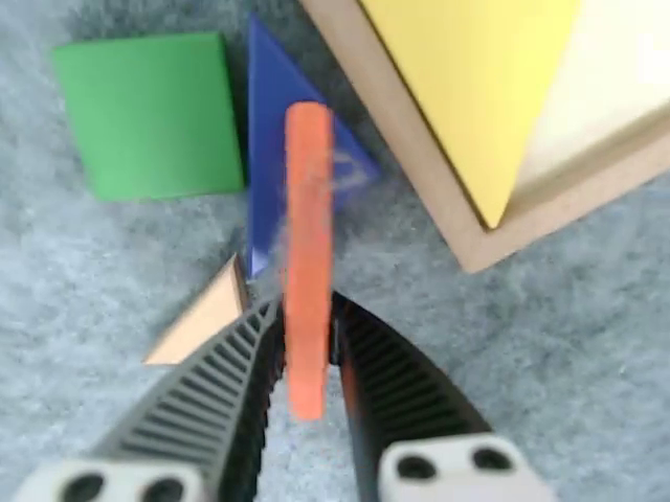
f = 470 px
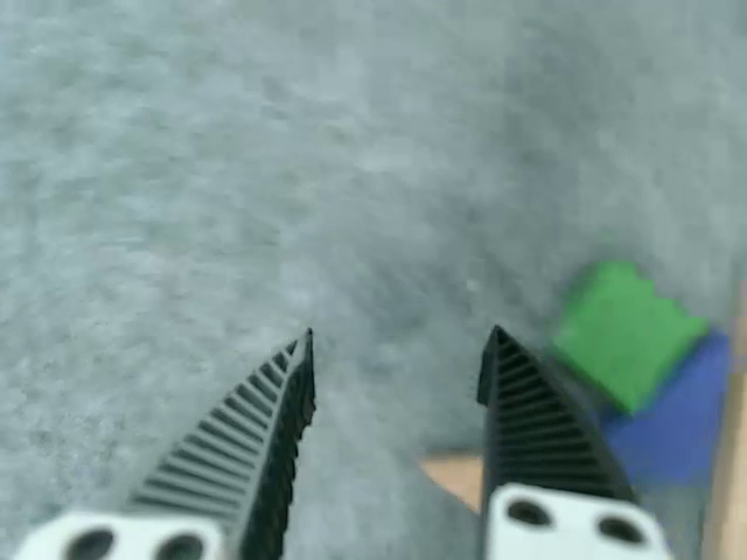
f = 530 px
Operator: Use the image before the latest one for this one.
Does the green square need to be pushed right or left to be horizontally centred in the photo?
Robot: Right.
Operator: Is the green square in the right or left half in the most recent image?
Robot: Right.
